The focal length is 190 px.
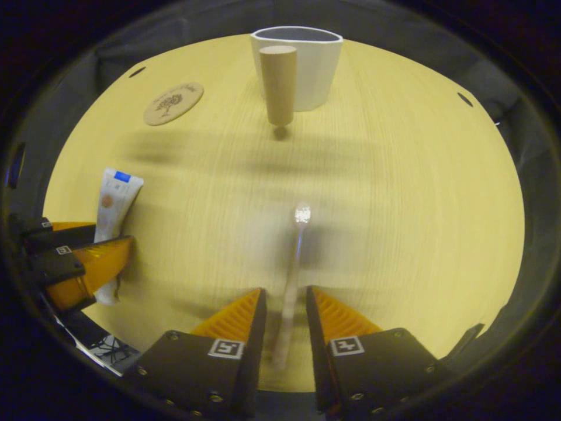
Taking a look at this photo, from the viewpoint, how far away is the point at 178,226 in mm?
152

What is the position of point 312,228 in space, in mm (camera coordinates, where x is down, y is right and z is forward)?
(16, 26, 149)

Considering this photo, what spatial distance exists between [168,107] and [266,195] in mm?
198

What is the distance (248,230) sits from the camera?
150 millimetres

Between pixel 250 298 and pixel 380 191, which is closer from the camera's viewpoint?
pixel 250 298

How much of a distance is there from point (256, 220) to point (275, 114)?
9.8 centimetres

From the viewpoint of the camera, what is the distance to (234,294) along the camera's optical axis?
0.140 metres

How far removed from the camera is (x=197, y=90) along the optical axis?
0.183m

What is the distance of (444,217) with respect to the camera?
0.478 ft

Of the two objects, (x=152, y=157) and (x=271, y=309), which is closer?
(x=271, y=309)

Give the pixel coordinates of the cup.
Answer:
[304,70]

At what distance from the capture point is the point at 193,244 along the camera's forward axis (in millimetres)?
149

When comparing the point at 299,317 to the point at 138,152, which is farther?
the point at 138,152

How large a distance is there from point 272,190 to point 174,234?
0.100 meters

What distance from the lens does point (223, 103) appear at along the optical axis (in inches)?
7.02

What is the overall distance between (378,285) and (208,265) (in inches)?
5.90

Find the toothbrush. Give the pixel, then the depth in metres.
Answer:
(291, 274), 0.141 metres

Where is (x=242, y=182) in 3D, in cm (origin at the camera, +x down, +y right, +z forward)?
(-2.8, -3.2, 15.8)

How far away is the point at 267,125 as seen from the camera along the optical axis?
0.558 ft
